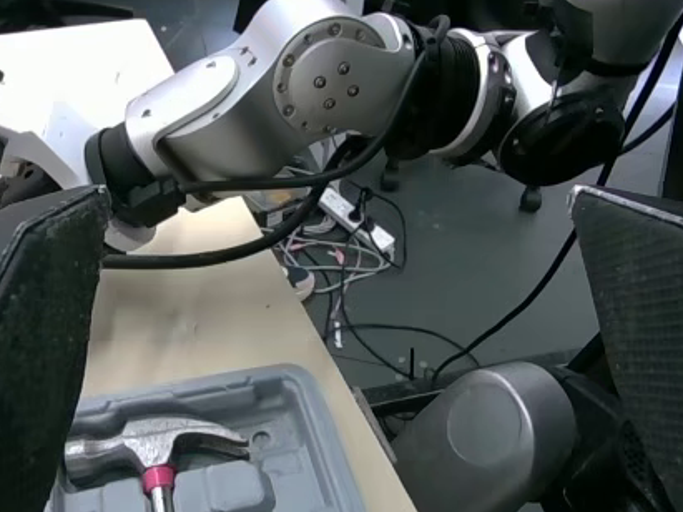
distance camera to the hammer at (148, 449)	271 mm.
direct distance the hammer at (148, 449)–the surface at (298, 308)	120 mm.
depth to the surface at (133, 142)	295 mm.
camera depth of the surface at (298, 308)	363 mm.
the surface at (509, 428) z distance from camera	453 mm.
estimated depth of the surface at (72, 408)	81 mm.
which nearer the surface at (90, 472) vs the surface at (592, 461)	The surface at (90, 472).
